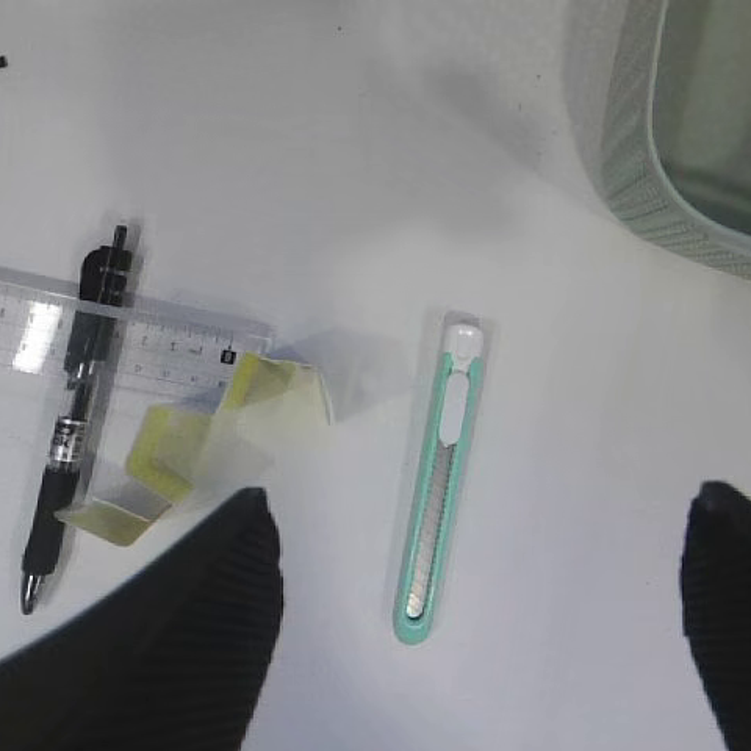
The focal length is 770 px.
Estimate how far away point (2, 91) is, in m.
0.292
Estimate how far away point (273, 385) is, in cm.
30.5
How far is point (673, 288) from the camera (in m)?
0.328
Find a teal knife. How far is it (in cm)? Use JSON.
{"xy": [438, 485], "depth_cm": 30.7}
